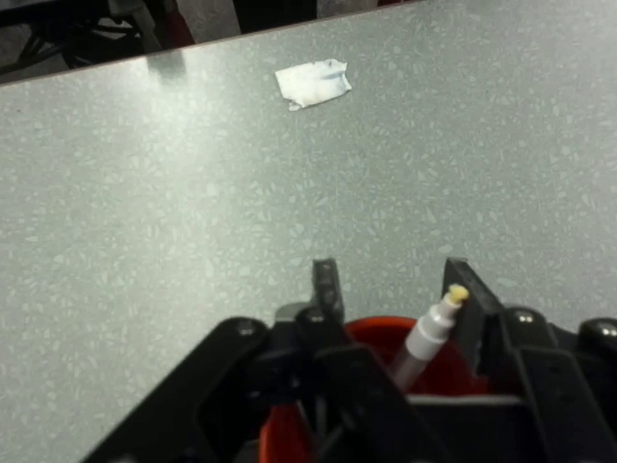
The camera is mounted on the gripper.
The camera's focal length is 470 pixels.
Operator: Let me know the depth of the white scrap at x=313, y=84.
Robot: About 27.0 centimetres
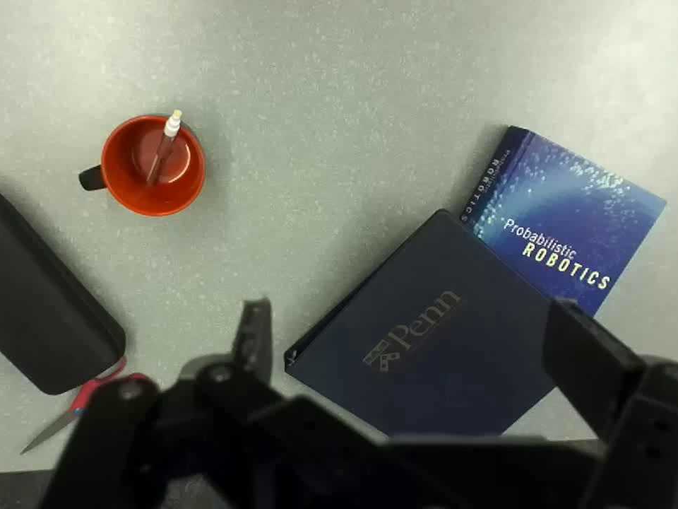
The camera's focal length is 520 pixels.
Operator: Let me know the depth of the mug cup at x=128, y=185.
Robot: About 48.9 centimetres
